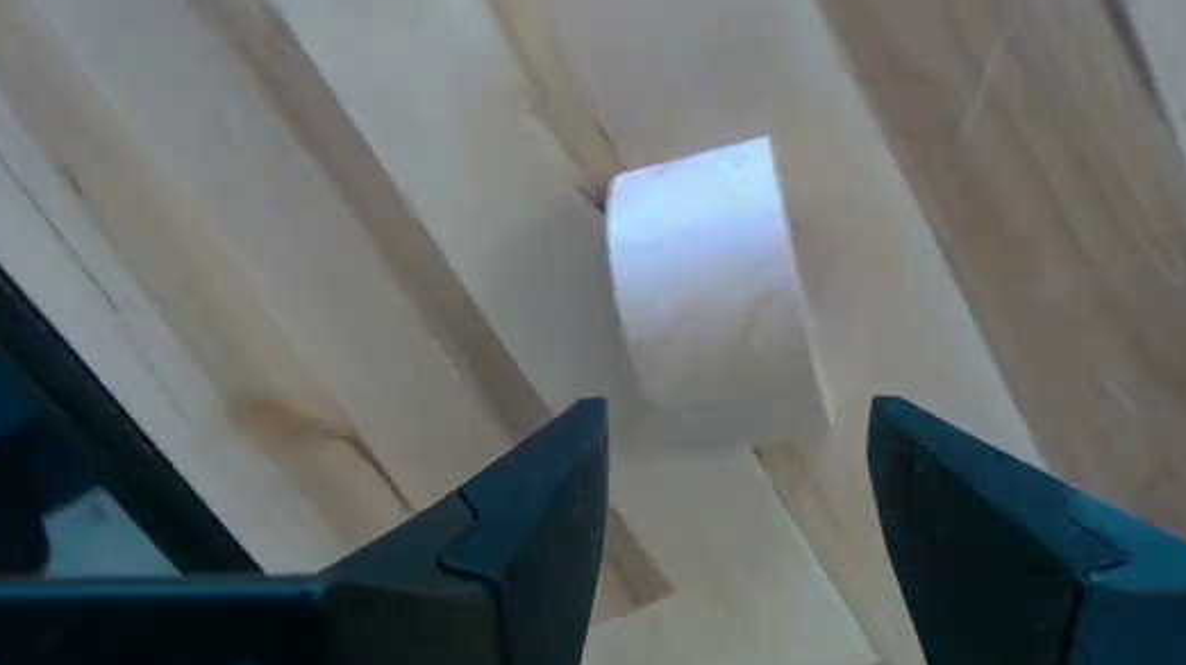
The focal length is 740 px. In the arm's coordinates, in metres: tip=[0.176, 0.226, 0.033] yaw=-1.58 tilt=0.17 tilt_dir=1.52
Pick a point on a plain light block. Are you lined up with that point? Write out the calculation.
Plain light block: at (710, 287)
Going straight down, the gripper lands at: (769, 315)
Gap right in the image ≈ -0.009 m
Gap up in the image ≈ 0.015 m
Image right, in the arm's axes = (cos(yaw), sin(yaw)) = (cos(-1.58), sin(-1.58)) = (-0.009, -1.000)
Image up, in the arm's axes = (-sin(yaw), cos(yaw)) = (1.000, -0.009)
Move = gap right × image right + gap up × image up = -0.009 × (-0.009, -1.000) + 0.015 × (1.000, -0.009) = (0.015, 0.009) m
Goal = tip + move = (0.176, 0.226) + (0.015, 0.009) = (0.191, 0.235) m
Distance to move = √(0.015² + 0.009²) = 0.017 m
Lined up (within 0.02 m)? 0.017 < 0.02, so yes
